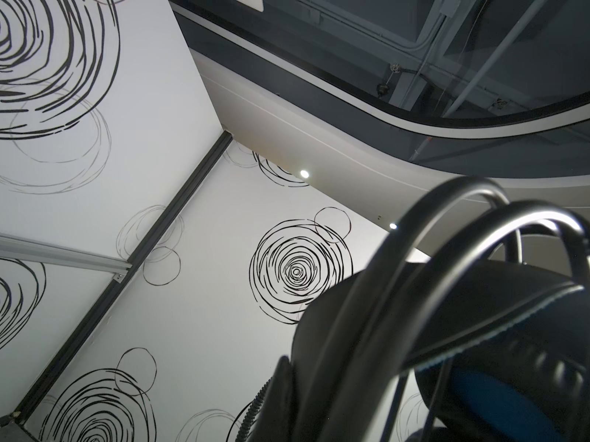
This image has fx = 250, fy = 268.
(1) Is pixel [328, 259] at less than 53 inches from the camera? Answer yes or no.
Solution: Yes.
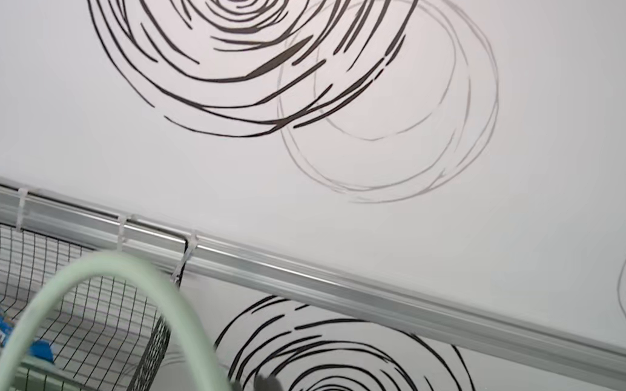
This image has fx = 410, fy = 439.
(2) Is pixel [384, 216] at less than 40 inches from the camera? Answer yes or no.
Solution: Yes.
